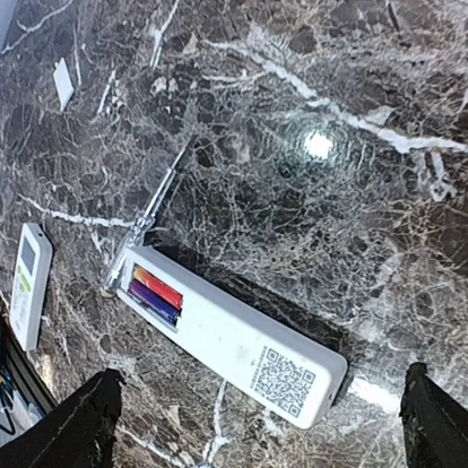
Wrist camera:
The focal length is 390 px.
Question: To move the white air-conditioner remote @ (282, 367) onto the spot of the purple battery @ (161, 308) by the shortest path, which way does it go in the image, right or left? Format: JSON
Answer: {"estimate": "left"}

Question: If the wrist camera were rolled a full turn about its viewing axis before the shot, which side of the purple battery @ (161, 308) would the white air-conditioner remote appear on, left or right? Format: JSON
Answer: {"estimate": "right"}

